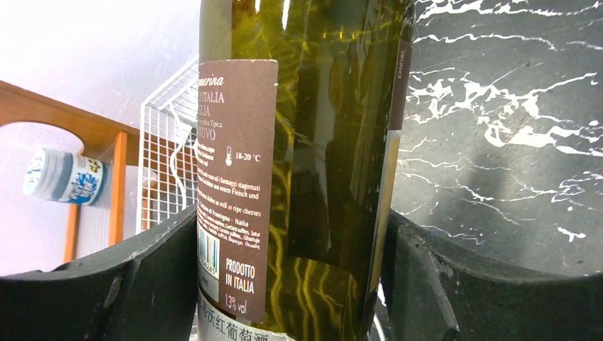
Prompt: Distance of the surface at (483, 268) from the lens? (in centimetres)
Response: 7.4 cm

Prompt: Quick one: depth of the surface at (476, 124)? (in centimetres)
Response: 29.6 cm

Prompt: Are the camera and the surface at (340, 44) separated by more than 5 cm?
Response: yes

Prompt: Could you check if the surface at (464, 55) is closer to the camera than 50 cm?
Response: yes

